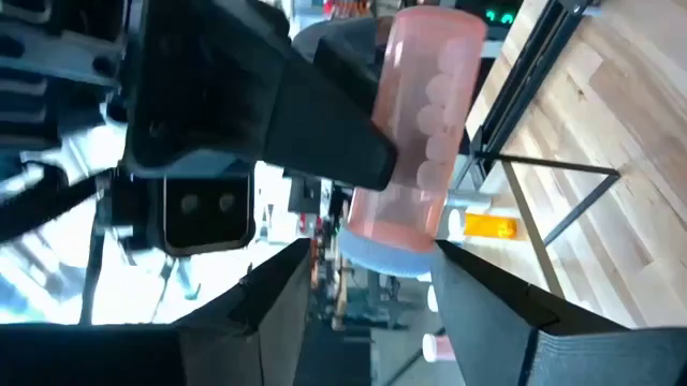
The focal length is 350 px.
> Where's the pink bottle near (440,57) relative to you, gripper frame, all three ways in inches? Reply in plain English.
Estimate: 0.6 inches right, 2.3 inches up and 0.0 inches forward.
